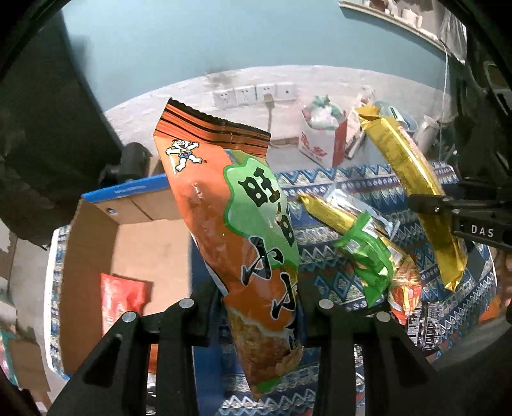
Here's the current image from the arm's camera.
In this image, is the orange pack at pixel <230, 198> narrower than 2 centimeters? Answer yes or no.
No.
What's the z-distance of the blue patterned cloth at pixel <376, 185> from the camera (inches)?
Relative to the camera, the blue patterned cloth at pixel <376, 185> sits at a depth of 12.9 inches.
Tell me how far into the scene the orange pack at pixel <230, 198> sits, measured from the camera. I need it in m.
The orange pack at pixel <230, 198> sits 0.080 meters from the camera.
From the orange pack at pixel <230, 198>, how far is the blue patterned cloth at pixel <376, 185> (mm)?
Measured in 3D, the distance from the orange pack at pixel <230, 198> to the blue patterned cloth at pixel <376, 185> is 353 millimeters.
